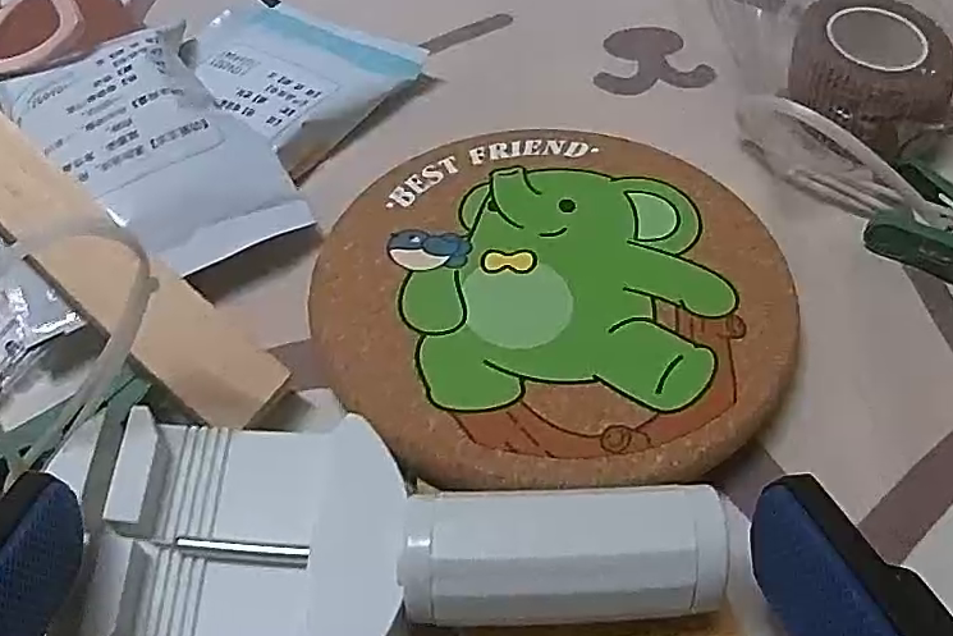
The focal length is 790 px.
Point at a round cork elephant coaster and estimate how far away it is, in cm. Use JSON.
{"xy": [531, 306], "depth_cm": 14.5}
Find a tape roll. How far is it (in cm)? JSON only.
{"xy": [873, 64], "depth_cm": 17.0}
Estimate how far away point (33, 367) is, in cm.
14.5
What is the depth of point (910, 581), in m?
0.075
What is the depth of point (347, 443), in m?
0.122
